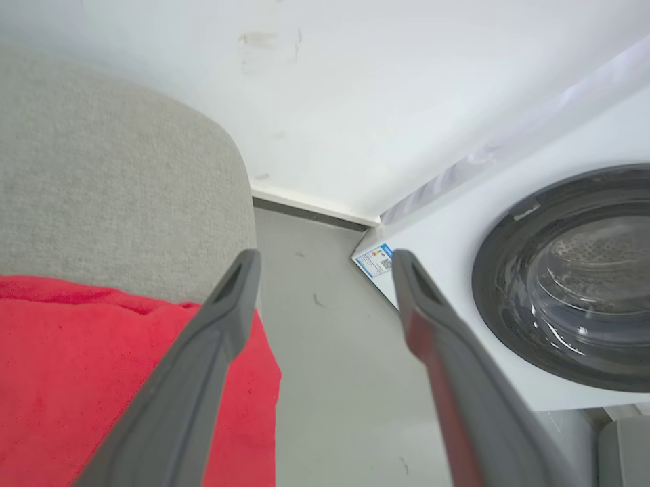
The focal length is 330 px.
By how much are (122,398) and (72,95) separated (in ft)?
0.833

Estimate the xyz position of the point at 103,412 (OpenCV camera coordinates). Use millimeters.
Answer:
(-130, 99, 188)

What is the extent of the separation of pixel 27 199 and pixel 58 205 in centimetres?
1.8

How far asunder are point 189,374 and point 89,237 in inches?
8.36

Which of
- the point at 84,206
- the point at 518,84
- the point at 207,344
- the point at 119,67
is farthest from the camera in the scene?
the point at 518,84

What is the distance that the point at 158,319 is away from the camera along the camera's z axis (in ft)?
0.756

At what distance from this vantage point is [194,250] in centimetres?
27.6

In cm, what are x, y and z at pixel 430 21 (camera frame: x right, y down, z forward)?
(14.0, -29.4, 42.6)

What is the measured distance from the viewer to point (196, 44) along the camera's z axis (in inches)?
16.21

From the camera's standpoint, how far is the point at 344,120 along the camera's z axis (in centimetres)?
54.9

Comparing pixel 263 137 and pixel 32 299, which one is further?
pixel 263 137

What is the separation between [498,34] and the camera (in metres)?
0.451

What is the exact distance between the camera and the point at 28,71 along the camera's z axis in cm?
26.0

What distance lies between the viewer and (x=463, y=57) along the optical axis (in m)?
0.477

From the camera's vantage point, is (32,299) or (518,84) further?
(518,84)

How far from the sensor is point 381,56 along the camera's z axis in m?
0.460

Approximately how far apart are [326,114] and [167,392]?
0.528m
